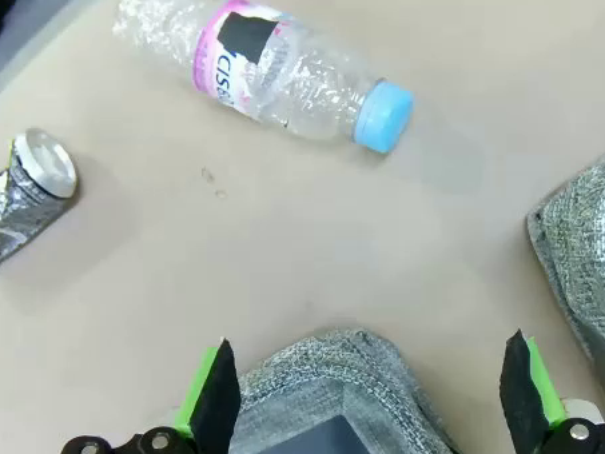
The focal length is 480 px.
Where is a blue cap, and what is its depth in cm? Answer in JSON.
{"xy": [386, 108], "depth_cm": 21.1}
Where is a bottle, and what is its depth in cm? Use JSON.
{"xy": [242, 51], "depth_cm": 20.8}
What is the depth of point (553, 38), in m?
0.238
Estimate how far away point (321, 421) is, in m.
0.231
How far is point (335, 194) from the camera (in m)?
0.248
